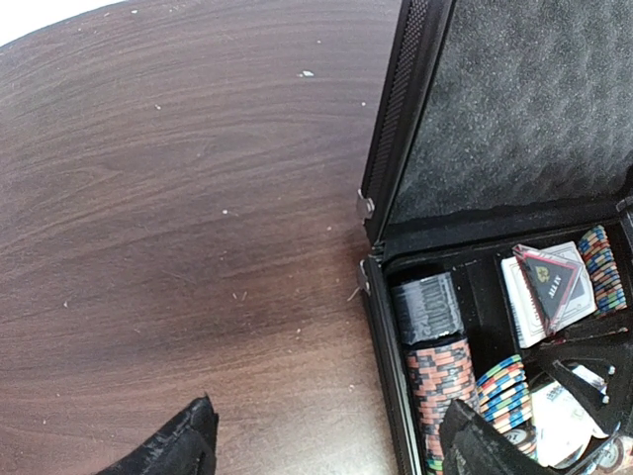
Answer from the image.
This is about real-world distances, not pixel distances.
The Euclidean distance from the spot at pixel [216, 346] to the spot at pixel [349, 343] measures 3 in.
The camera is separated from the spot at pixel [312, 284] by 8 in.
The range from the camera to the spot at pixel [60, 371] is 6 in.
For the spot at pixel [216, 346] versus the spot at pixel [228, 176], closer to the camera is the spot at pixel [216, 346].
